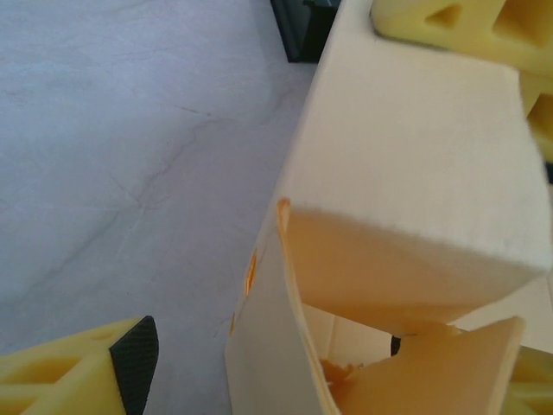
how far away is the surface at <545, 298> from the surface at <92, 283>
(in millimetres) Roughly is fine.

Approx. 214 mm.

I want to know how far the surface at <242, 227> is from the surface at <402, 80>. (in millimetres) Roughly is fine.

Approx. 109 mm.

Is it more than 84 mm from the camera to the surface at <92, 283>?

Yes.

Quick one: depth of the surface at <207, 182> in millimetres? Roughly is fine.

Approx. 170 mm.

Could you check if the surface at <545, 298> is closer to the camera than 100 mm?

No.

